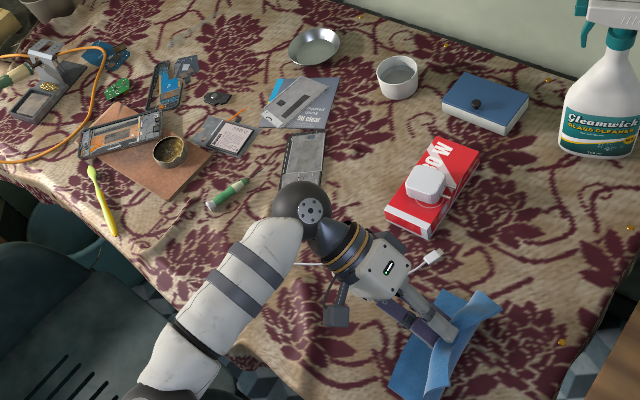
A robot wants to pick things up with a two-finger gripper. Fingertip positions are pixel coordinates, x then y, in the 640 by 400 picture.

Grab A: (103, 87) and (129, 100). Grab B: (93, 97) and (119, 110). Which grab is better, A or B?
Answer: A

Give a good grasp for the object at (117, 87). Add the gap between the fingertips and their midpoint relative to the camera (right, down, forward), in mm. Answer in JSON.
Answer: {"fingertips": [[101, 104], [136, 79]], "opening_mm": 89, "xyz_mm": [-419, -225, 1233]}

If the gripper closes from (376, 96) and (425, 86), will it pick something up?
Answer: Yes

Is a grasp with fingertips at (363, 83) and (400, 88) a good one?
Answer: No

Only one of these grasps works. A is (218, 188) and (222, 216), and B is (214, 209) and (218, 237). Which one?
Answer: A

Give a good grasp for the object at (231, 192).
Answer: [[226, 182], [249, 197]]

